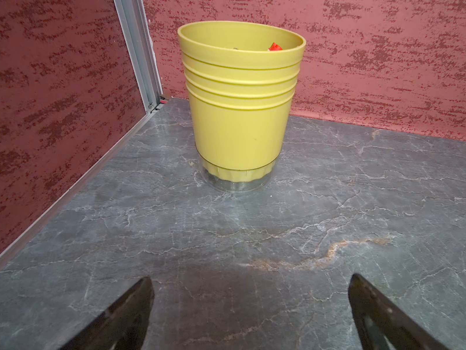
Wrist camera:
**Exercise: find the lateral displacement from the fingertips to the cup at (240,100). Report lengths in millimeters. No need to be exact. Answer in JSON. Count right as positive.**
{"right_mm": -9}

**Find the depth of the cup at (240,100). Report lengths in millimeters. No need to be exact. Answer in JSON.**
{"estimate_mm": 163}

